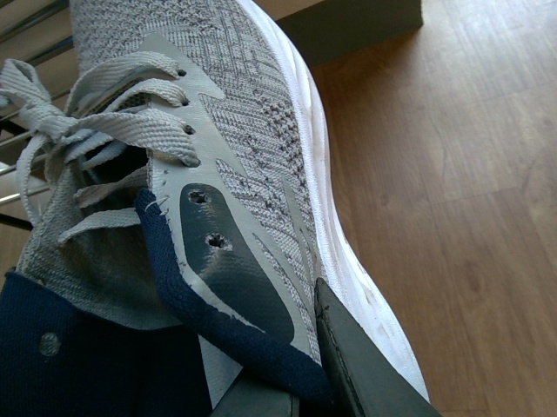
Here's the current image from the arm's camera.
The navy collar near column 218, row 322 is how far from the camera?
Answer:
6.0cm
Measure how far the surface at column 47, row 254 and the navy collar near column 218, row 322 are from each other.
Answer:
7.2cm
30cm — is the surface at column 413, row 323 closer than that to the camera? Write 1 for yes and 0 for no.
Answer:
0
